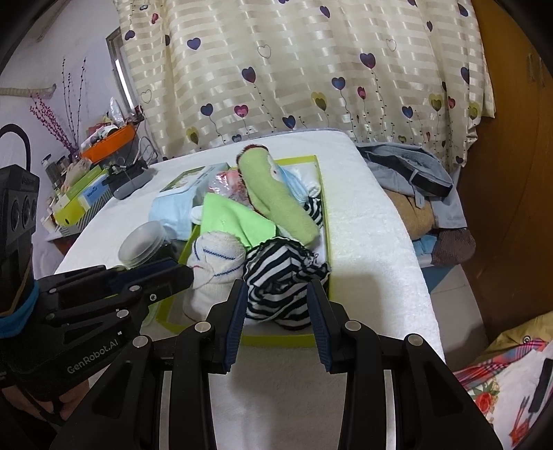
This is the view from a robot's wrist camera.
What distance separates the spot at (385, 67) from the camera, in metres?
The spot at (385, 67) lies at roughly 0.495 metres from the camera.

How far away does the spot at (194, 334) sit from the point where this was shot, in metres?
Relative to the camera, the spot at (194, 334) sits at a depth of 0.072 metres.

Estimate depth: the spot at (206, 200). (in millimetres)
In this image, the depth of the spot at (206, 200) is roughly 212 millimetres.

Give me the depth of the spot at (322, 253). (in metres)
From the lens, the spot at (322, 253) is about 0.212 metres away.

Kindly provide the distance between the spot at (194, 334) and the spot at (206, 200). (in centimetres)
Straight-line distance, the spot at (194, 334) to the spot at (206, 200): 16.3 centimetres.

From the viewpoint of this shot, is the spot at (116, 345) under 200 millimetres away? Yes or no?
yes

